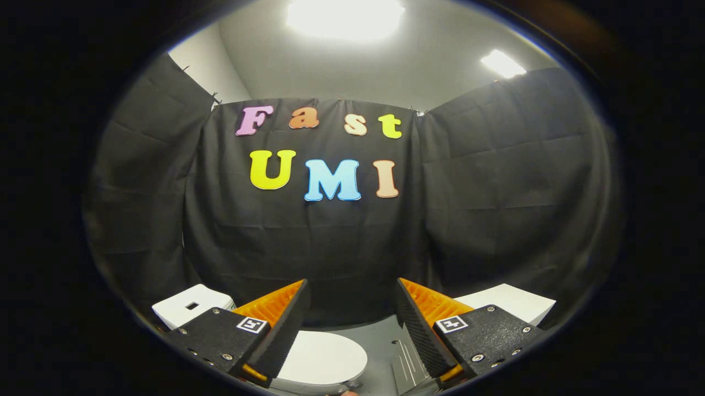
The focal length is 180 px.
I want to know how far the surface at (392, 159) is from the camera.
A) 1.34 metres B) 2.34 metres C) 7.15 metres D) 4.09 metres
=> A
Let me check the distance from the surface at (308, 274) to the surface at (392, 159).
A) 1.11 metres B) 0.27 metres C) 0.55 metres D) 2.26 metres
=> A
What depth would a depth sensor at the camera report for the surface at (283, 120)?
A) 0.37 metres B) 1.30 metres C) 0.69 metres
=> B
